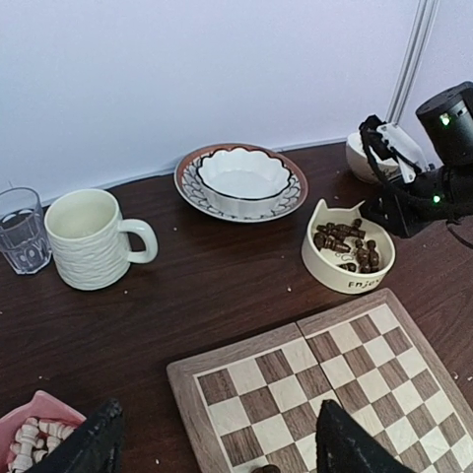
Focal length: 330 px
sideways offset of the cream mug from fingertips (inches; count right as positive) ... -5
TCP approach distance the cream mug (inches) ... 10
